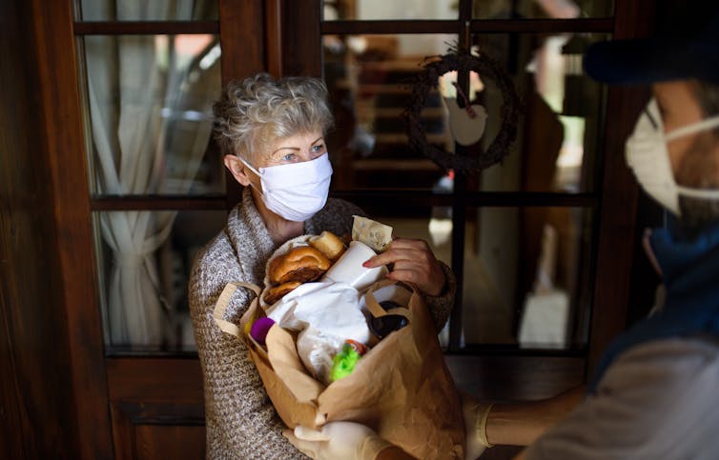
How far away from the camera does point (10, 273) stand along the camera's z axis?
66.1 inches

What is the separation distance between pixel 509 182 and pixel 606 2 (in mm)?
536

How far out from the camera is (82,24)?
1606mm

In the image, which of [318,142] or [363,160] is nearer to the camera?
[318,142]

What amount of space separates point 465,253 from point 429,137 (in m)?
0.39

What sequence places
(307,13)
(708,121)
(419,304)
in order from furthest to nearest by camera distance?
(307,13) > (419,304) > (708,121)

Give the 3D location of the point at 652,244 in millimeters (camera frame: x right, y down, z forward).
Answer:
(417, 20, 868)

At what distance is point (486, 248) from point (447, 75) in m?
0.98

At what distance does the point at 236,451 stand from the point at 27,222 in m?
0.91

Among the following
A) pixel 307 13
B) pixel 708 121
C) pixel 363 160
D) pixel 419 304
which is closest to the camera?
pixel 708 121

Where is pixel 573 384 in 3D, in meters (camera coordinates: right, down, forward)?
(0.63, 0.46, 1.80)

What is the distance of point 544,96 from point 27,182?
4.94 feet

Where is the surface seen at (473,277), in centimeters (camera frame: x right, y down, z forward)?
(42, 18, 227)

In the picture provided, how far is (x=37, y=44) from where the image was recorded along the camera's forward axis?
1.60 m

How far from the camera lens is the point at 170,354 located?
183 centimetres

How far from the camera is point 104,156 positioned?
173 centimetres

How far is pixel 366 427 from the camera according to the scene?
117cm

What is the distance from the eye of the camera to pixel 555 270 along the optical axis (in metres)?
3.70

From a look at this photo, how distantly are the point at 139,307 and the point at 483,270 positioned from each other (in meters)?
1.46

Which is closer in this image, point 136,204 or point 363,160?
point 136,204

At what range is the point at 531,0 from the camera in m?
1.67

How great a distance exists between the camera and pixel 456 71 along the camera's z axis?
1658 millimetres

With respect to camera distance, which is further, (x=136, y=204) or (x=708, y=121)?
(x=136, y=204)
